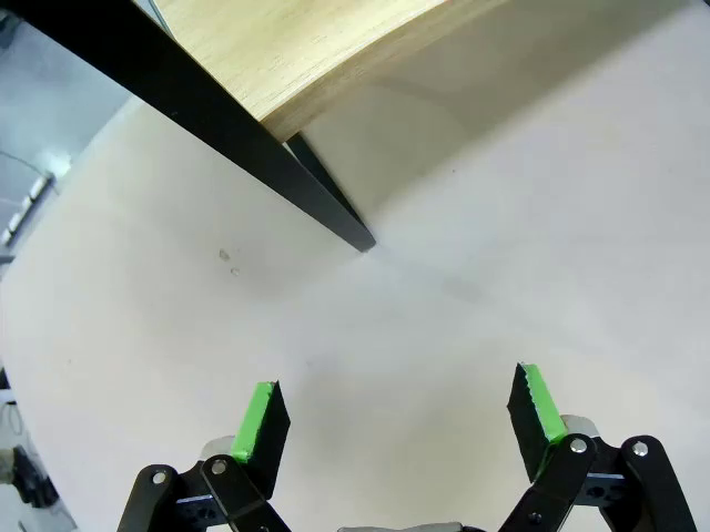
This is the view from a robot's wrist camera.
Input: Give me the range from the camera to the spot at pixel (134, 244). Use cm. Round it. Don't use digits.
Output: twenty-nine centimetres
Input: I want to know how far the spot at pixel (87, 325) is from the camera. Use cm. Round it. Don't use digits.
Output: twenty-nine centimetres
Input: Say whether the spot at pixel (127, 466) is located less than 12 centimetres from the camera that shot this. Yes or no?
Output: no
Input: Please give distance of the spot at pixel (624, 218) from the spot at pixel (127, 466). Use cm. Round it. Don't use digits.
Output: forty-two centimetres
